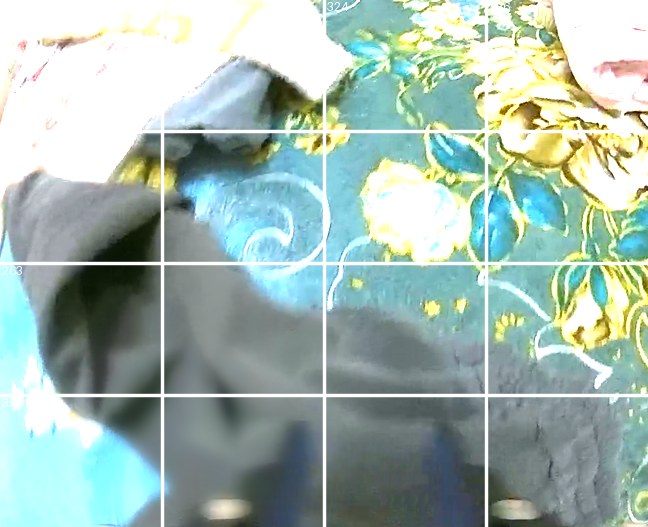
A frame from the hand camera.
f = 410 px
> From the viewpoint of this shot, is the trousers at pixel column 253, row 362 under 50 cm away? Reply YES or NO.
YES.
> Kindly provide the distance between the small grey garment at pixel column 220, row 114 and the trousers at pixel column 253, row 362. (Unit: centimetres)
About 18 cm.
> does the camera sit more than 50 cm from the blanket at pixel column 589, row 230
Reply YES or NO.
NO.
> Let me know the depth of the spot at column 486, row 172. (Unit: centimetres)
About 29 cm.
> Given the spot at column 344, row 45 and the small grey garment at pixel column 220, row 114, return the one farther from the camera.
The spot at column 344, row 45.
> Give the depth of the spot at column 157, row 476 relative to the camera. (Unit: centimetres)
About 30 cm.
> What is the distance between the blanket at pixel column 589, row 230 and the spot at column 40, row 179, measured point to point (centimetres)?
About 43 cm.
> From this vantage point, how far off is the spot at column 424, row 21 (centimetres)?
About 34 cm.
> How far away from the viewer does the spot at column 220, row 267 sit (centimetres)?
About 26 cm.
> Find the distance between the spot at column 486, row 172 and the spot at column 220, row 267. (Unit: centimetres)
About 20 cm.
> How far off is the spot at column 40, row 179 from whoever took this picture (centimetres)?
About 27 cm.
